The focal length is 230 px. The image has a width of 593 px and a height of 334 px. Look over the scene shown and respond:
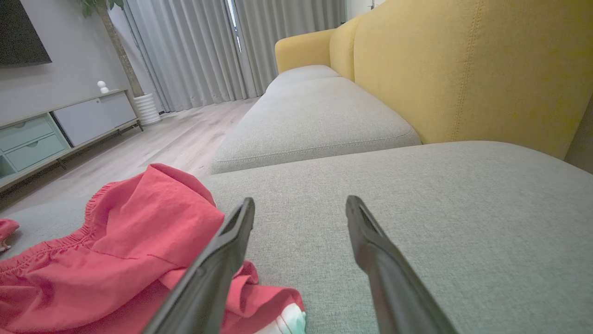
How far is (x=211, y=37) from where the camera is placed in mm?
3136

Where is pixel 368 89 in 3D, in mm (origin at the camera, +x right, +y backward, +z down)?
(341, -1093, -461)

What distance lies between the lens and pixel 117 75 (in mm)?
2789

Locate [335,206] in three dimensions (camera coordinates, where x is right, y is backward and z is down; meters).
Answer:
(0.045, -0.266, 0.024)

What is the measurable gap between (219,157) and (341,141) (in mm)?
318

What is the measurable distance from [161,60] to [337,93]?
3.501 meters

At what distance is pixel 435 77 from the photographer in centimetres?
51.1

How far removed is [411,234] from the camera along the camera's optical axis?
21.4 centimetres

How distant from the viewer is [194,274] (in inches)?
2.75

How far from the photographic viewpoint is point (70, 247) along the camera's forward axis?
0.215 metres

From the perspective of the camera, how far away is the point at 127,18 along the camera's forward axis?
2.991m

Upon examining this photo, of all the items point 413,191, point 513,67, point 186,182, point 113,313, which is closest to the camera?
point 113,313

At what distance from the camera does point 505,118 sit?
460 mm

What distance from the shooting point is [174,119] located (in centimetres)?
297.0

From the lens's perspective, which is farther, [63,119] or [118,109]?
[118,109]

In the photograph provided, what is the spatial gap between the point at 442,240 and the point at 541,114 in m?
0.493

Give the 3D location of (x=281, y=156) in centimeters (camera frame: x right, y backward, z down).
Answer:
(-3.7, -57.0, -7.3)

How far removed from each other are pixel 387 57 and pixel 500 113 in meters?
0.471

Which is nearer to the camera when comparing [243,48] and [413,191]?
[413,191]

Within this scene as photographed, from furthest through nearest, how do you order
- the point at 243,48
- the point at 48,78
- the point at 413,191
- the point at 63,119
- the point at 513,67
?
the point at 243,48 > the point at 48,78 > the point at 63,119 > the point at 513,67 > the point at 413,191

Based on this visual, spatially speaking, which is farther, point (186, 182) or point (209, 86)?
point (209, 86)

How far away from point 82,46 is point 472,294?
3665 millimetres

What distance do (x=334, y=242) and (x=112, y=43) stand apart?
3.902 meters
